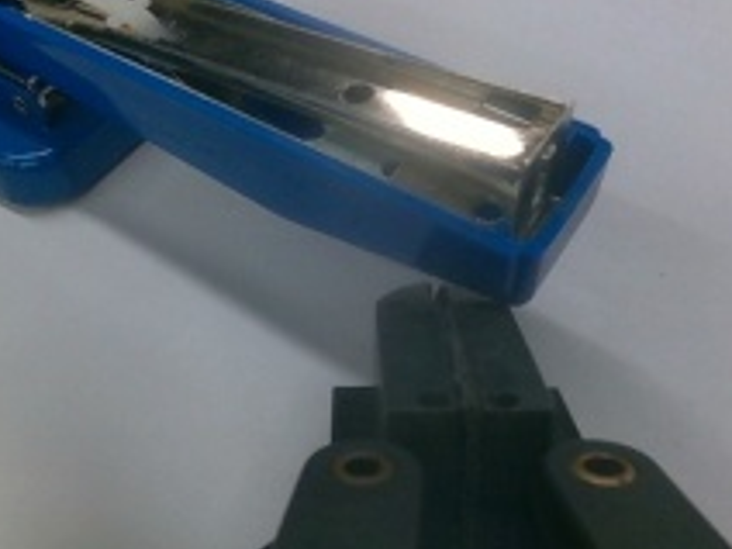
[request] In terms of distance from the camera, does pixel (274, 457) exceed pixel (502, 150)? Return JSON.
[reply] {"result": true}
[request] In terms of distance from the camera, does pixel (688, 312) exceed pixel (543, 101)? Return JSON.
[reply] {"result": true}
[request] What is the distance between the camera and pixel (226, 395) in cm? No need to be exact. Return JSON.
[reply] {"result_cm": 12}
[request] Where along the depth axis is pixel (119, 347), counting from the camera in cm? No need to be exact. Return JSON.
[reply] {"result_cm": 12}
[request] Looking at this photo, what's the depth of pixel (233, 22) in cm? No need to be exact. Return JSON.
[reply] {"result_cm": 11}
